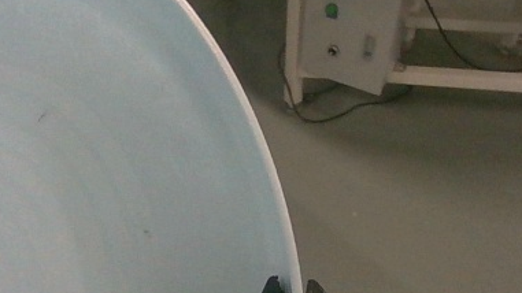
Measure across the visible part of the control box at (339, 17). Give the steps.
Physical size ≈ 26.1 cm
Endpoints: (304, 9), (400, 32)
Size in pixels = √((400 − 304)² + (32 − 9)²) = 99 px
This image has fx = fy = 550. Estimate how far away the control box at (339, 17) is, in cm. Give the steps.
Depth = focal length × physical size / size in pixels = 550 × 26.1 / 99 = 145.0 cm
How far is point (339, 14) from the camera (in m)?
1.44
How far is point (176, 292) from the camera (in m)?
0.11
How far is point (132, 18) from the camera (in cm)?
10.8
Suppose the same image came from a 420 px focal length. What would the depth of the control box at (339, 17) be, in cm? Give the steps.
Depth = focal length × physical size / size in pixels = 420 × 26.1 / 99 = 110.7 cm
